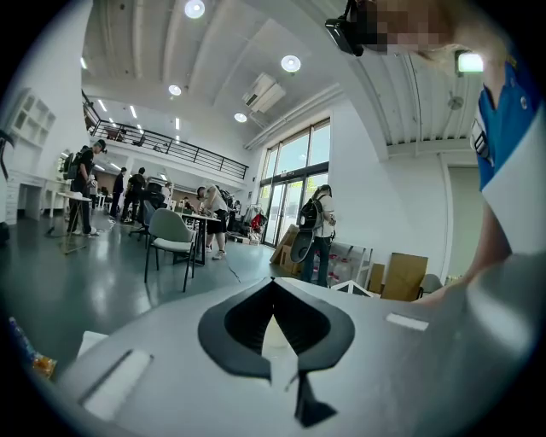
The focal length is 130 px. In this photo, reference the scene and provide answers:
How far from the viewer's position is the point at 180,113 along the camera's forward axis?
4103 mm

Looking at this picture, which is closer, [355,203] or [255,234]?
[355,203]

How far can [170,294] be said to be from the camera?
0.92 meters

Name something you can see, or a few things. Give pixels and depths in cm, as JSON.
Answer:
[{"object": "grey chair", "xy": [171, 232], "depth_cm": 97.4}]

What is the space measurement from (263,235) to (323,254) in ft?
11.14

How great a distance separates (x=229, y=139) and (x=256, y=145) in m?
1.35

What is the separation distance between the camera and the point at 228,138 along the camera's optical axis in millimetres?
5601

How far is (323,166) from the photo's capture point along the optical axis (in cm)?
326.7

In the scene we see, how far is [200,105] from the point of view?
4391mm

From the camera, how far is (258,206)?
485.5cm

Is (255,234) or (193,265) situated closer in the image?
(193,265)

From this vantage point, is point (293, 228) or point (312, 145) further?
point (312, 145)

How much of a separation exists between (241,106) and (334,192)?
208.84 inches

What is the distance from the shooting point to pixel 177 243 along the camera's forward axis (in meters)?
1.16

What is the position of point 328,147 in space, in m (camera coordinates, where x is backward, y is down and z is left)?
(-3.335, -1.963, -1.637)

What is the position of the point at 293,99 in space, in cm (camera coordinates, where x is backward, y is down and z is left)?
(-374.9, -421.7, -77.4)

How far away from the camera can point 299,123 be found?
3.94 m

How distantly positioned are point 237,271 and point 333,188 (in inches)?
101.56
